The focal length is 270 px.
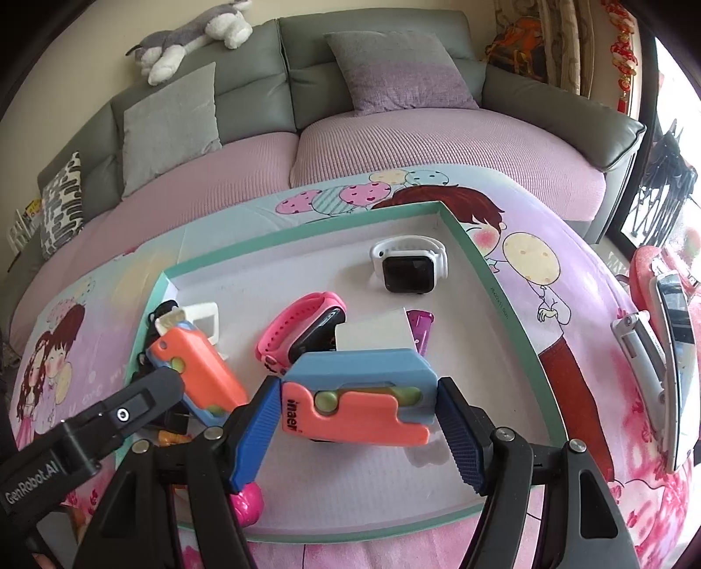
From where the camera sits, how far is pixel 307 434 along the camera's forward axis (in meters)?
0.11

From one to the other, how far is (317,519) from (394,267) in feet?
0.57

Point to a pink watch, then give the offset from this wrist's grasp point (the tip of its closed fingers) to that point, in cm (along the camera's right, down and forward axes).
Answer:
(307,328), offset (-2.9, -2.5, 2.6)

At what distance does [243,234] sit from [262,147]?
1.492 ft

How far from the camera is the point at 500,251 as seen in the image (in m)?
0.21

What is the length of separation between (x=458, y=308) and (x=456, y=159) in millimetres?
354

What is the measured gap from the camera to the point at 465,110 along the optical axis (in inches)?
23.89

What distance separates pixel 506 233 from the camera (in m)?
0.23

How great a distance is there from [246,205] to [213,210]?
9.6cm

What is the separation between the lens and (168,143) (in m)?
0.57

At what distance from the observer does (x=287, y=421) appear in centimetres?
10.9

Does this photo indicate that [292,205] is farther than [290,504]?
Yes

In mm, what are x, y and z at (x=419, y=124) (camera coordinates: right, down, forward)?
(146, -422, 496)

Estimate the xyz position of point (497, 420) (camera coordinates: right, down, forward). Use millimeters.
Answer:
(86, 67, 136)

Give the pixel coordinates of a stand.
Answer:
[640, 365]

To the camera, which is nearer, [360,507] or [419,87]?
[360,507]

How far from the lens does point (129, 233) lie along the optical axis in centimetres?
41.2

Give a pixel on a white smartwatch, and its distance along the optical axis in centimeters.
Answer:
(410, 262), 18.3 centimeters

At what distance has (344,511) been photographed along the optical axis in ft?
0.40

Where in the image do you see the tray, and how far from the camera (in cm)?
[501, 300], 16.2 cm

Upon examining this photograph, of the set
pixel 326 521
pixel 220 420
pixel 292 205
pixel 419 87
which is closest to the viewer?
pixel 326 521
